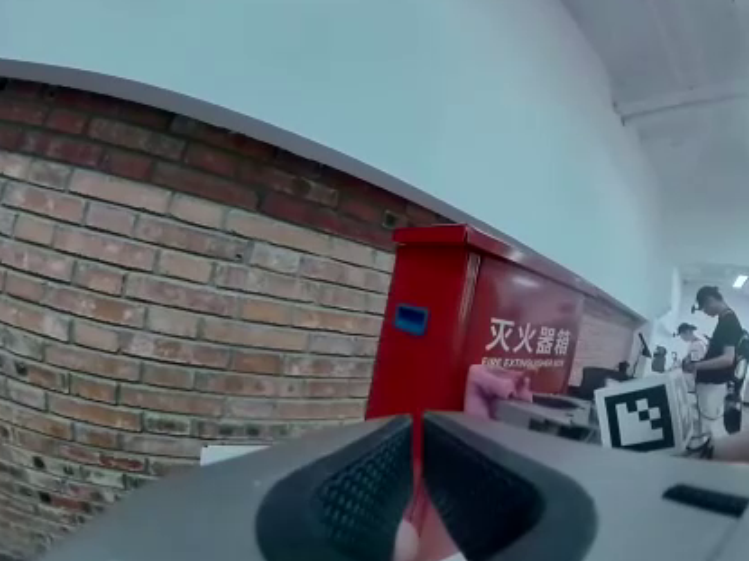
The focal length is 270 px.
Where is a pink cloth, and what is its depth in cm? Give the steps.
Pixel: (486, 385)
Edge pixels: (465, 389), (532, 397)
Apparent size = √((532 - 465)² + (397 - 389)²) = 67 px
Physical size ≈ 7.8 cm
Depth = focal length × physical size / apparent size = 270 × 7.8 / 67 = 31.4 cm
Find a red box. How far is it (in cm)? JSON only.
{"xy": [471, 298], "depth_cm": 32.5}
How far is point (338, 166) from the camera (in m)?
0.572
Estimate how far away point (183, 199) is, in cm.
44.9
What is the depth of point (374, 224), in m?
0.708
